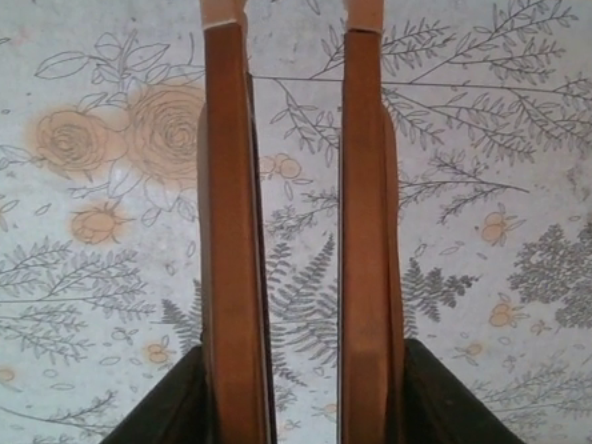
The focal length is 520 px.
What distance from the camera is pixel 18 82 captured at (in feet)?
0.612

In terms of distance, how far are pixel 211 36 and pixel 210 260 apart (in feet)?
0.123

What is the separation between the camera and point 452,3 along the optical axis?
18.7 centimetres

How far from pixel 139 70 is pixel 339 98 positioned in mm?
77

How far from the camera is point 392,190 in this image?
0.290 ft

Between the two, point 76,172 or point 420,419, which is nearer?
point 420,419

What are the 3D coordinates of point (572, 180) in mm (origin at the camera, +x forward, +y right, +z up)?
(237, 127, 19)

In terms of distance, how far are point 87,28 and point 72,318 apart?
13.9cm

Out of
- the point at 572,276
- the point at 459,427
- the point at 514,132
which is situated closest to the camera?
the point at 459,427

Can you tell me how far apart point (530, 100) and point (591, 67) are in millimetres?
27

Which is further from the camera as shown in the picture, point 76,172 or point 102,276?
point 102,276

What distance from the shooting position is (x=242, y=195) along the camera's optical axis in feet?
0.261

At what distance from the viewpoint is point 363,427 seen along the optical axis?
3.15 inches

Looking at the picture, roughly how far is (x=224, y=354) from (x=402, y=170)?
164 millimetres

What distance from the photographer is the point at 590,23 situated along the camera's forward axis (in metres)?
0.197

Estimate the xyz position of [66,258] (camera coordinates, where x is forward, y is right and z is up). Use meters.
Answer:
(0.231, -0.102, -0.016)

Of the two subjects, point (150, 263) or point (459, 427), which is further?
point (150, 263)

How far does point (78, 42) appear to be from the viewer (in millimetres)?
181

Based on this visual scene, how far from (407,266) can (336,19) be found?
0.124m

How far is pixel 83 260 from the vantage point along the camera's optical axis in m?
0.233

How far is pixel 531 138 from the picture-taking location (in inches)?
8.75

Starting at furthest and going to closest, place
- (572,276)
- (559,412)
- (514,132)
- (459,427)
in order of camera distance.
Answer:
(559,412)
(572,276)
(514,132)
(459,427)

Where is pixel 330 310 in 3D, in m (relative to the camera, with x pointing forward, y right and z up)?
(0.265, 0.017, -0.044)
